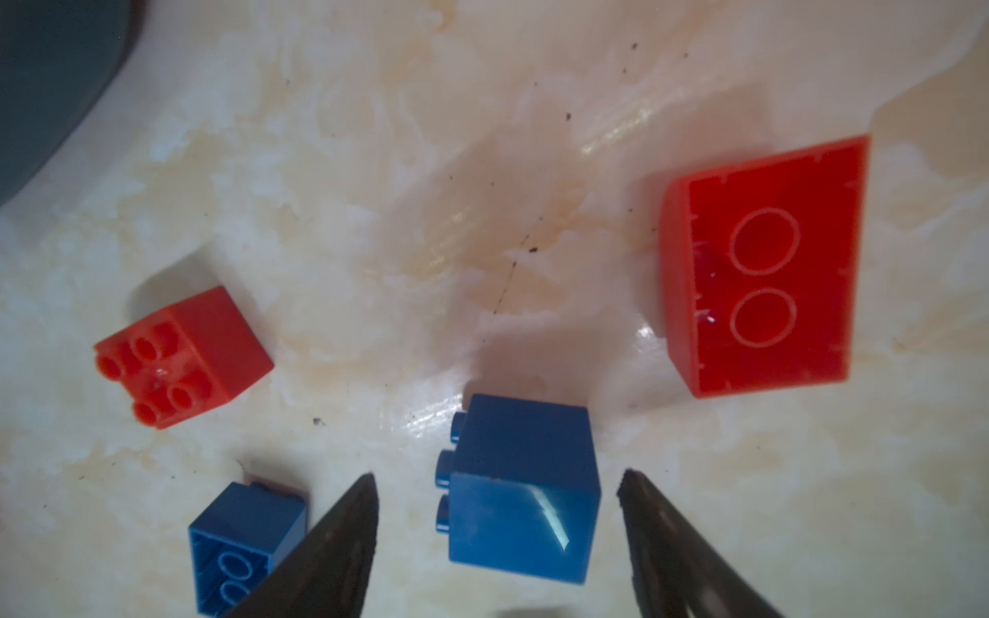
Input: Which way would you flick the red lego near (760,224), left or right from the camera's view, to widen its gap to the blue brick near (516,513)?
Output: right
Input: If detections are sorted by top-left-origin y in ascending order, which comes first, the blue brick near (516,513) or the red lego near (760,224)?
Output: the red lego
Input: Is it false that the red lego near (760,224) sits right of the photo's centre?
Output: no
